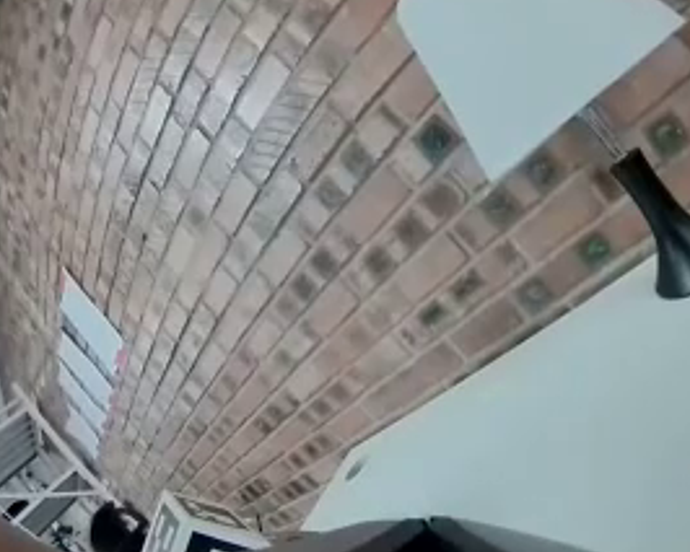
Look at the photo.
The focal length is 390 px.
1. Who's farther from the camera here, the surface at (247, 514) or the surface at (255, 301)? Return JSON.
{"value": "surface at (247, 514)"}
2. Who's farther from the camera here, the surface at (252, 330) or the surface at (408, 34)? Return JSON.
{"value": "surface at (252, 330)"}
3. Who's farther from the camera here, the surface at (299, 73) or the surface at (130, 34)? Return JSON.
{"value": "surface at (130, 34)"}
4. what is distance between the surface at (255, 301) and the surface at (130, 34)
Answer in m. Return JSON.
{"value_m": 0.56}
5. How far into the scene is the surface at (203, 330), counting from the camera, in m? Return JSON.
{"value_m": 0.86}
